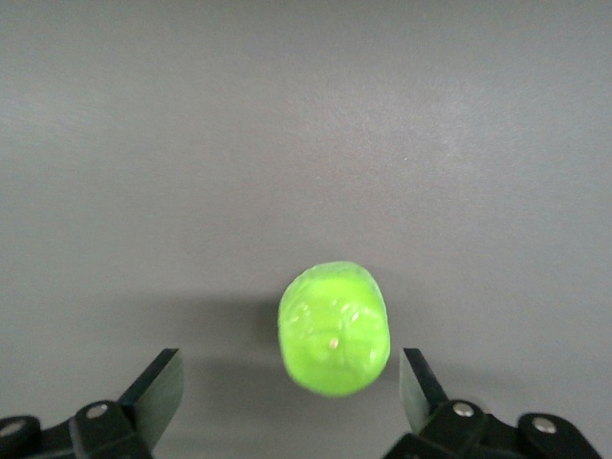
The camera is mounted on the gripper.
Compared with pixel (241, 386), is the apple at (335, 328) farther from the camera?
no

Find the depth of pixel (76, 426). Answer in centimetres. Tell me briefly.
Pixel (76, 426) appears at a camera distance of 9.9 cm.

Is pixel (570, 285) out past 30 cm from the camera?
no

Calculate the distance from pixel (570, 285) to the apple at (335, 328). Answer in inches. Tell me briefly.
A straight line from pixel (570, 285) to the apple at (335, 328) would be 6.7 in long.

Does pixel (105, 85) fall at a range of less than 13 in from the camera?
yes

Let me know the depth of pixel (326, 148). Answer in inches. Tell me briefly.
In camera coordinates, pixel (326, 148) has a depth of 9.8 in.

